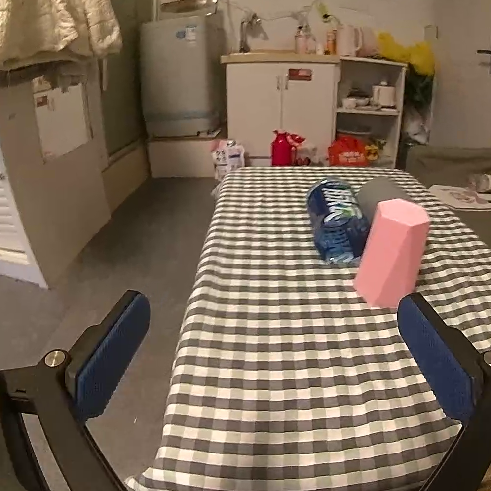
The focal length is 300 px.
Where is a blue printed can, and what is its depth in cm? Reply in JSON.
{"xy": [339, 225], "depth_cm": 31.9}
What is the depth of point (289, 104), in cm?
188.5
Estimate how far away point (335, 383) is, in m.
0.205
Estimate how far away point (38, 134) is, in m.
0.886
